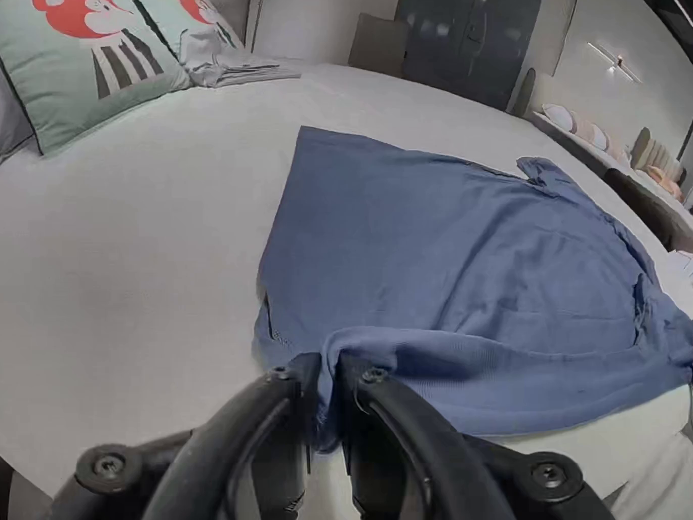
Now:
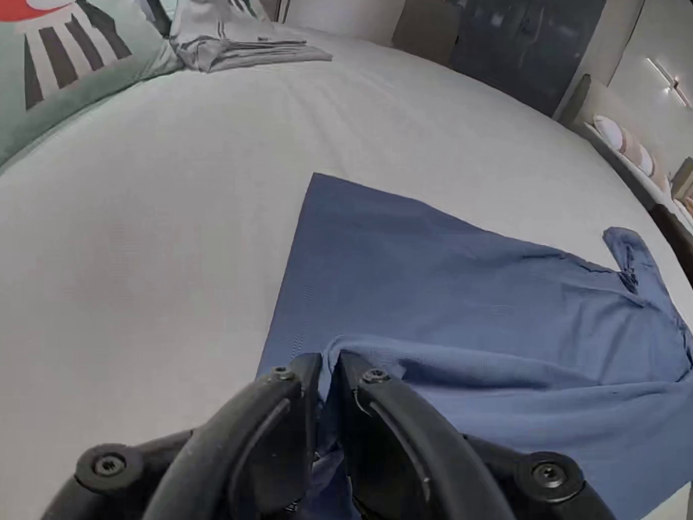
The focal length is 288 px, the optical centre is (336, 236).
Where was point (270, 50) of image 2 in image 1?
[254, 72]
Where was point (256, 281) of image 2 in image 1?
[279, 163]
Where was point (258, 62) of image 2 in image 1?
[247, 80]
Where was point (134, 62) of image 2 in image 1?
[165, 78]
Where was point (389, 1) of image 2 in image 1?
[344, 26]
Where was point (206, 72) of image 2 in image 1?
[213, 88]
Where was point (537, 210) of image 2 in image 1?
[452, 148]
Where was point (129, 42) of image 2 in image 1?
[162, 63]
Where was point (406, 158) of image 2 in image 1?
[356, 124]
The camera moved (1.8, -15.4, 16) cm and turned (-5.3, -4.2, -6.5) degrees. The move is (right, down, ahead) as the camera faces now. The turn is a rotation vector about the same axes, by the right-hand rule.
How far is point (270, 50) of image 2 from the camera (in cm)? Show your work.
In image 1: (254, 72)
Lens distortion: too large to triangulate
Depth by eye ≈ 50.0 cm
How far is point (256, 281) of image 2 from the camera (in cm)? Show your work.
In image 1: (279, 163)
Lens distortion: small
With the camera's turn undone = (279, 163) rotated by (5.3, 4.2, 6.5) degrees = (310, 130)
Disparity in y = 130 - 281 = -151 px
Pixels from centre = 130 - 236 = -106 px
Depth = (focal length × move down - pixels from centre × move ahead) / disparity = (288 × (-15.4) - (-106) × 16) / (-151) = (-4435.2 - (-1696)) / (-151) = -2739.2 / (-151) = 18.1 cm
